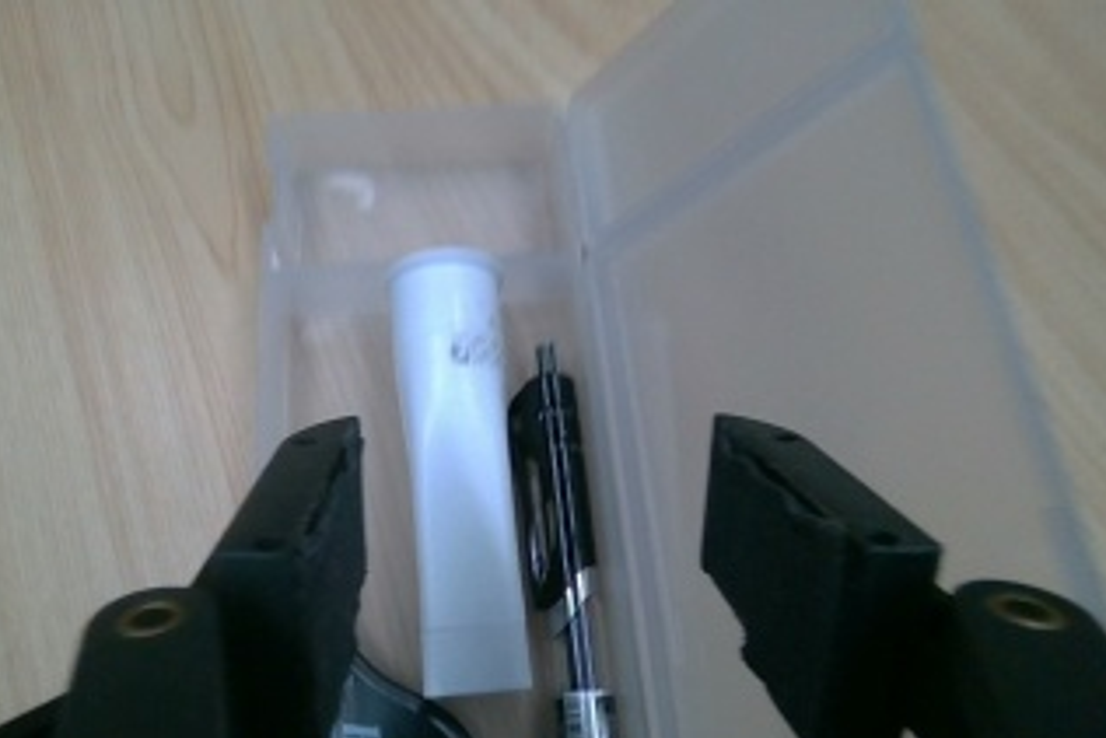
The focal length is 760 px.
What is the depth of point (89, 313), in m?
0.18
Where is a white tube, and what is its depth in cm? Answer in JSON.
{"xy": [442, 281], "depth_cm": 16.0}
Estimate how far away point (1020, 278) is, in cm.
19.0
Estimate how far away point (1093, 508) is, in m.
0.17
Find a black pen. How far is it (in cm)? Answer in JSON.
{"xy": [540, 410], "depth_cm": 16.5}
